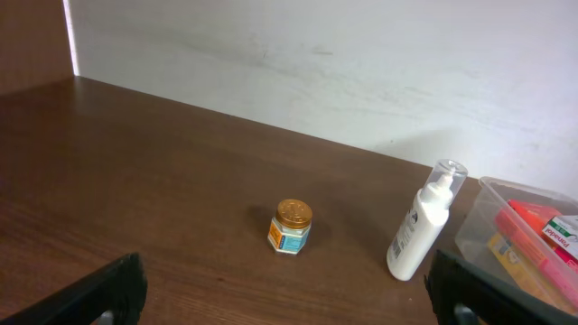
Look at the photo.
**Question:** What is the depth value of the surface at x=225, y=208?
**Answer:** The depth at the surface at x=225, y=208 is 14.9 inches.

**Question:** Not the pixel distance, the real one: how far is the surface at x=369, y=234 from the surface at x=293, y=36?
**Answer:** Straight-line distance, the surface at x=369, y=234 to the surface at x=293, y=36: 15.3 inches.

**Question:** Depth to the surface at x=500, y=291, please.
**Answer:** The depth at the surface at x=500, y=291 is 2.6 inches.

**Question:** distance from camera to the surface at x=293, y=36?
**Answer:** The range from the camera to the surface at x=293, y=36 is 22.0 inches.

